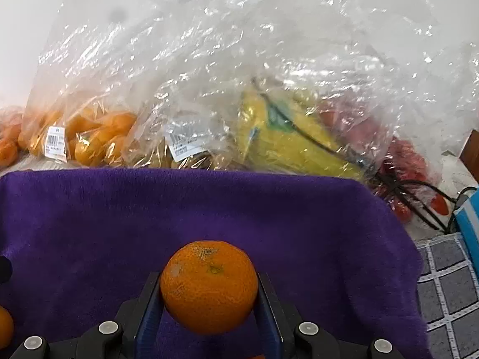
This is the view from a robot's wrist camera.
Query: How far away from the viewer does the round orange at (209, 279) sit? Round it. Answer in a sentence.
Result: Along the camera's viewing axis, the round orange at (209, 279) is 10 cm out.
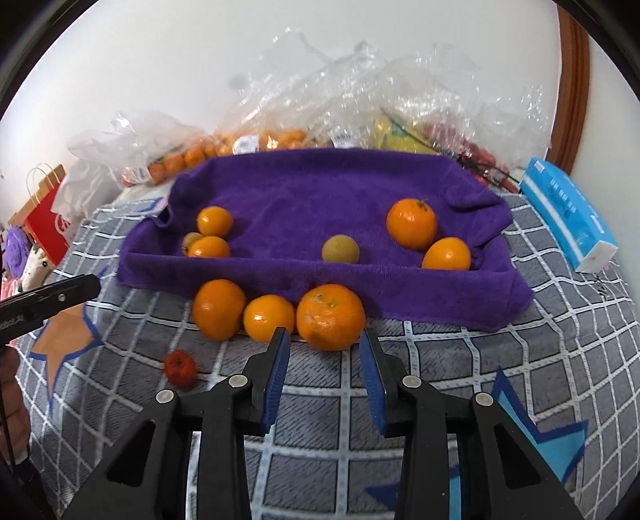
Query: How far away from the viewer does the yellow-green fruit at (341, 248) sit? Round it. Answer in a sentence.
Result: Along the camera's viewing axis, the yellow-green fruit at (341, 248) is 18 cm out.
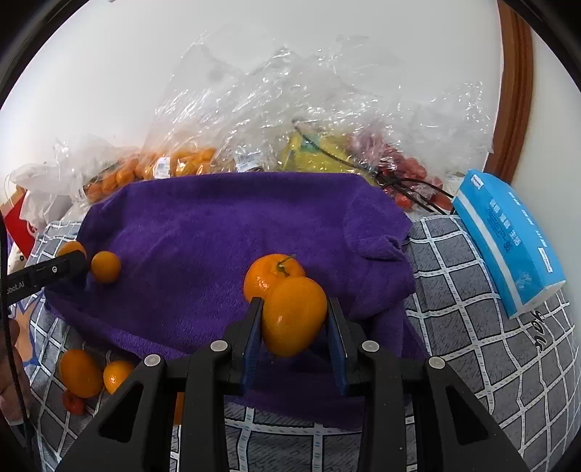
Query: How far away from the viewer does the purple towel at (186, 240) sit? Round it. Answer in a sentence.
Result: Along the camera's viewing axis, the purple towel at (186, 240) is 21 cm out.
